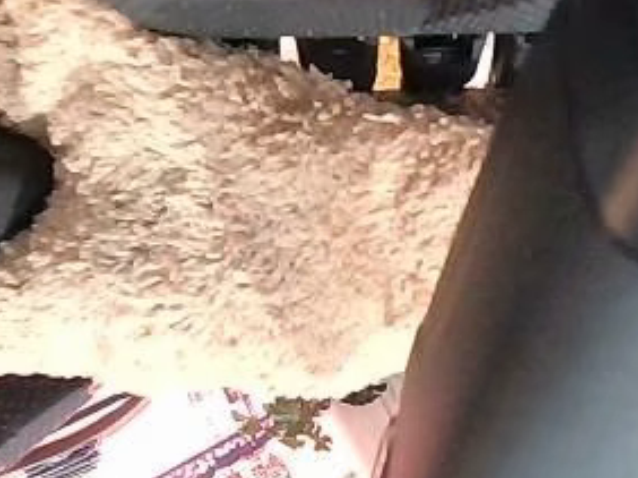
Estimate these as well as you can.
The depth of the surface at (498,161) is 0.074 meters.
The surface at (521,345) lies at roughly 0.071 meters from the camera.
The image puts the surface at (510,345) at a depth of 0.072 meters.
From the look of it, the surface at (598,463) is 0.072 meters from the camera.
The distance between the lens and the surface at (548,257) is 0.067 meters.
Going straight from the surface at (467,295) to the surface at (598,463) covers 0.022 meters.
The real-world distance between the surface at (530,1) and the surface at (521,345) is approximately 0.039 meters.
